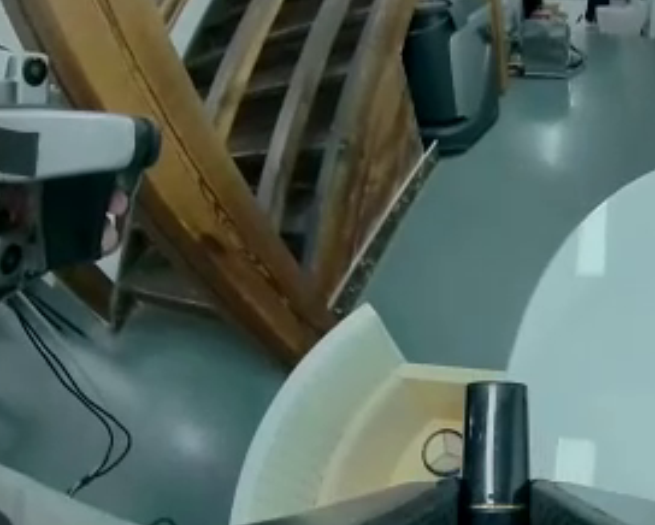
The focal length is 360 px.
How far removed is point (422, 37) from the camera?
4.682ft

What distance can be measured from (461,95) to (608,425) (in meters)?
1.798

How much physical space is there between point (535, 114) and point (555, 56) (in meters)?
0.695

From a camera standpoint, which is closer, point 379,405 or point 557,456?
point 557,456

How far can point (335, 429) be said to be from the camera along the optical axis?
29.0 cm

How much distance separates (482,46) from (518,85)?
0.737 metres

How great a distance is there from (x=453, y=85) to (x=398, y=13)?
428 mm

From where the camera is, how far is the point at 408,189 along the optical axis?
59.18 inches

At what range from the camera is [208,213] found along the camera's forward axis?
2.203 feet

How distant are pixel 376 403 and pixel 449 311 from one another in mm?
863

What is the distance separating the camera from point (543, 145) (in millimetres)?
1539

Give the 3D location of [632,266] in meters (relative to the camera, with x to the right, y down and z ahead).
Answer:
(0.147, -0.002, 0.137)

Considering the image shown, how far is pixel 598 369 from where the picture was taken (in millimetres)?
114

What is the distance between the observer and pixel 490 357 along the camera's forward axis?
36.28 inches

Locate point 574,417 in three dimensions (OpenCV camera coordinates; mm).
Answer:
(88, 60, 107)

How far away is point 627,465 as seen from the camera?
3.30 inches

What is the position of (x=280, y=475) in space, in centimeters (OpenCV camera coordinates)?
(-4.3, 14.6, 24.8)

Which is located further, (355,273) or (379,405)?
(355,273)

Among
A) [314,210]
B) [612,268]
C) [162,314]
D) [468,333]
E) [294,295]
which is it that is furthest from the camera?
[162,314]

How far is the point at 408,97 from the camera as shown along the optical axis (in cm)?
147.2

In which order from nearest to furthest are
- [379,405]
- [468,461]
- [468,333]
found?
[468,461]
[379,405]
[468,333]

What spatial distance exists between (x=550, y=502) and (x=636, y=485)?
4.4 cm

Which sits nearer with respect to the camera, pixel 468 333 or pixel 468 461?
pixel 468 461
